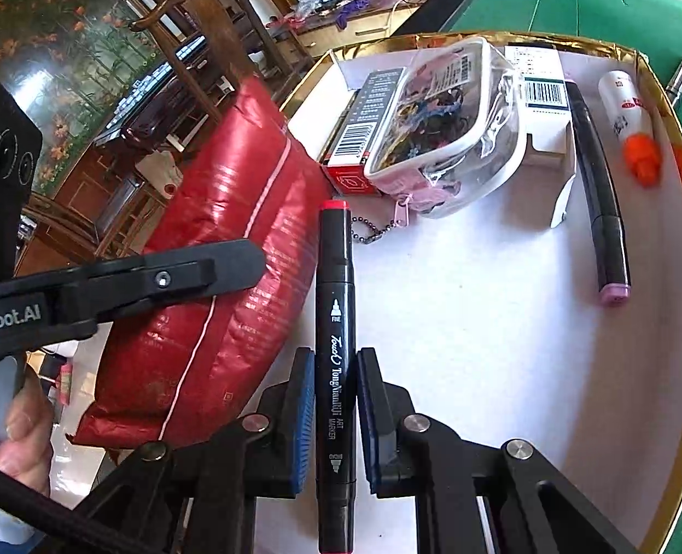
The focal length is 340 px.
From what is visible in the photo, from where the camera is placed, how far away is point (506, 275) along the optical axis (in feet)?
0.432

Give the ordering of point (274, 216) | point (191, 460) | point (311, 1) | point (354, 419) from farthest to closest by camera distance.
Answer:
point (311, 1) > point (274, 216) > point (354, 419) > point (191, 460)

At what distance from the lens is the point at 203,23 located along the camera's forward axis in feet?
2.180

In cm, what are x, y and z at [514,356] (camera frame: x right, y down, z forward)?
(6.7, 3.1, 11.5)

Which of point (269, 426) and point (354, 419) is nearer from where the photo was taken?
point (269, 426)

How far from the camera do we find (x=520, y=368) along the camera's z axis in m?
0.112

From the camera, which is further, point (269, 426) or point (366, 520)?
point (366, 520)

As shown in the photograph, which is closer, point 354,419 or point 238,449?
point 238,449

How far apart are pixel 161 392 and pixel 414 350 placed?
10.3 centimetres

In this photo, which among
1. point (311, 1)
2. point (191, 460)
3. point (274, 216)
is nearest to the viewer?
point (191, 460)

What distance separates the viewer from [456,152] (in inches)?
4.41

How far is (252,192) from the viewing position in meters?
0.129

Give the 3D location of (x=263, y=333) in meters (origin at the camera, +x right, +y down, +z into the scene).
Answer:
(-0.032, 0.023, 0.135)

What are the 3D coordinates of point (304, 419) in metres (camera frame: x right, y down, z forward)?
(-0.009, 0.037, 0.082)

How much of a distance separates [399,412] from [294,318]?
7.9 cm

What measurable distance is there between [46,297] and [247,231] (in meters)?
0.083

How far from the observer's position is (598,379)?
0.095 meters

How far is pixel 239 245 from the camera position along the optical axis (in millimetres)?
118

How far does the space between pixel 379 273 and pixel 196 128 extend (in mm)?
1615

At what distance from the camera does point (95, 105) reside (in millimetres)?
1830

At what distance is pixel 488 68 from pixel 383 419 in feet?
0.465

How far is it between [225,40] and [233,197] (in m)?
0.950

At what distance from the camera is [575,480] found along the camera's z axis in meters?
0.082
